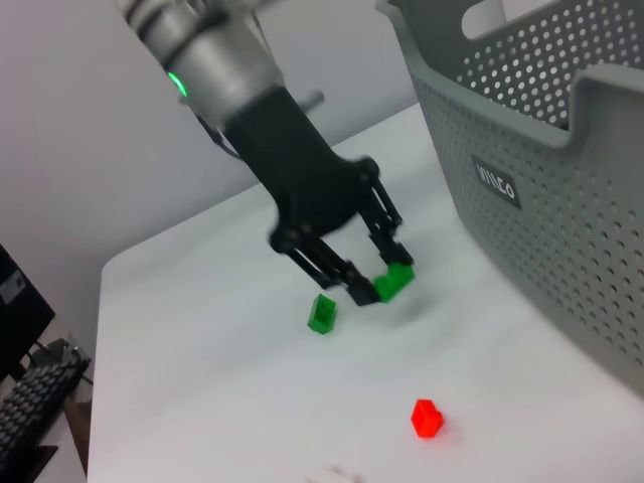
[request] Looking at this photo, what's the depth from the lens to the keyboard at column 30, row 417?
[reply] It's roughly 91.2 centimetres from the lens.
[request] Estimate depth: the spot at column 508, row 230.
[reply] About 38.2 centimetres from the camera.
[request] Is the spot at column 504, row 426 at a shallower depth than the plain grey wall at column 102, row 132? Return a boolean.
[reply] True
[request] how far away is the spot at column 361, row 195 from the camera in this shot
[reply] Roughly 39.6 centimetres.
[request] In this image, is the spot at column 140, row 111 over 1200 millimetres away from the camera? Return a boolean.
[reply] False
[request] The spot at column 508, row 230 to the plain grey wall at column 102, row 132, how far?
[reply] Roughly 54.8 centimetres in a straight line.
